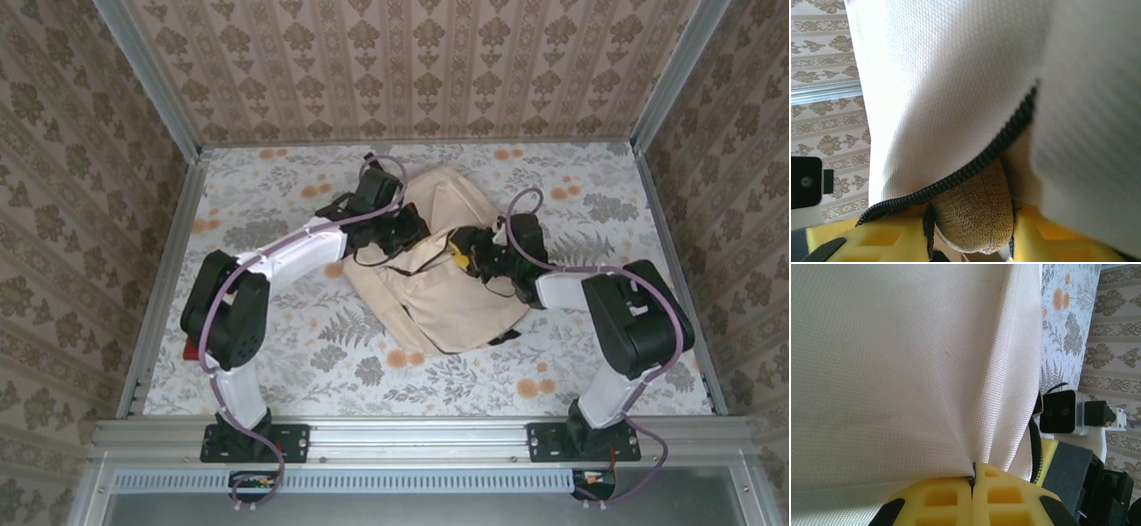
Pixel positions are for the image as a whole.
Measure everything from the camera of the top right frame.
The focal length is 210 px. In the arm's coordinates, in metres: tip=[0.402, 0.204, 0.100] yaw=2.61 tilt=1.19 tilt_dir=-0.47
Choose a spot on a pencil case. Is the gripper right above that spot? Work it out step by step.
Pencil case: pixel (974, 210)
Spot straight below the gripper: (970, 212)
Error right in the picture: about 0.011 m
Error up in the picture: about 0.013 m
Picture right, in the arm's axes = (cos(yaw), sin(yaw)) = (cos(2.61), sin(2.61)) = (-0.862, 0.507)
Picture up, in the arm's axes = (-sin(yaw), cos(yaw)) = (-0.507, -0.862)
Move = error right * picture right + error up * picture up = 0.011 * (-0.862, 0.507) + 0.013 * (-0.507, -0.862) = (-0.016, -0.006) m
Goal = tip + move = (0.402, 0.204) + (-0.016, -0.006) = (0.386, 0.198) m
Distance to move = sqrt((-0.016)^2 + (-0.006)^2) = 0.017 m
Lined up (within 0.02 m)? 0.017 < 0.02, so yes
